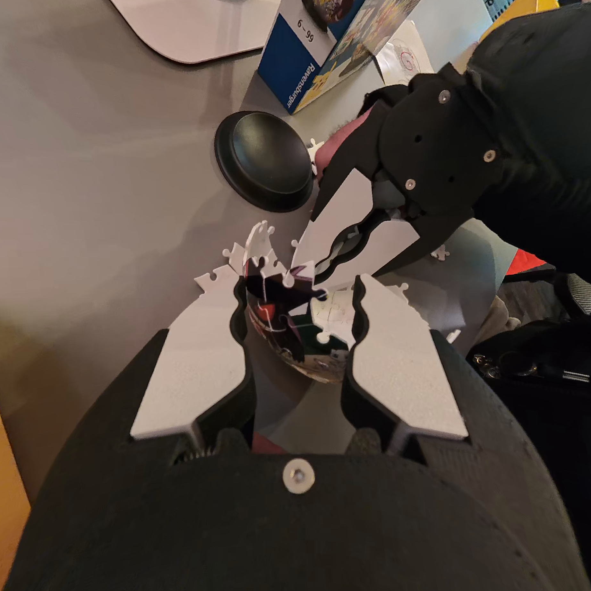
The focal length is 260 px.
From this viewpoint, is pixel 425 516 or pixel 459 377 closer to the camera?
pixel 425 516

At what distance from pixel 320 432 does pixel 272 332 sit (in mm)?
126

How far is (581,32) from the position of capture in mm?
62

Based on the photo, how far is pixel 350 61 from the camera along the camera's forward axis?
0.255m

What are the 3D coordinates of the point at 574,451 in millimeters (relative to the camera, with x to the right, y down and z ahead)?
(256, 143, 231)

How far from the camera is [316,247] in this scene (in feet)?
0.583

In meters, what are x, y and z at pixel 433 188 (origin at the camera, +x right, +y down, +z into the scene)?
(0.082, -0.063, 0.151)

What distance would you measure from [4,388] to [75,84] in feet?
0.596

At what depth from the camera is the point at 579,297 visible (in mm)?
356

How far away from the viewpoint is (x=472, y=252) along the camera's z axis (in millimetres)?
373

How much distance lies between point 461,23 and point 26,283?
783mm

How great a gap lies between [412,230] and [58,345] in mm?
216

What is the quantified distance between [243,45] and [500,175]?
9.39 inches

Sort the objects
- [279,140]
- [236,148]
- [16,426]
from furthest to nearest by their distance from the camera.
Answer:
[279,140], [236,148], [16,426]

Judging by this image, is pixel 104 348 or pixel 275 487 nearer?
pixel 275 487

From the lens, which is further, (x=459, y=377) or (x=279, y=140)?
(x=279, y=140)

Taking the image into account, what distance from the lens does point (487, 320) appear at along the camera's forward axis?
37.3 cm

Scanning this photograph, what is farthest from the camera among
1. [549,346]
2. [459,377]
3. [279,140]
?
[549,346]

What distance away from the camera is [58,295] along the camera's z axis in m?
0.145

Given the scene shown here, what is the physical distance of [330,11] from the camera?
0.581ft

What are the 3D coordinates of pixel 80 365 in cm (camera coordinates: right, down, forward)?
(-11.8, 3.9, 14.4)

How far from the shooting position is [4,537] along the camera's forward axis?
116mm

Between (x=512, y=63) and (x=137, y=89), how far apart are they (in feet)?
0.718
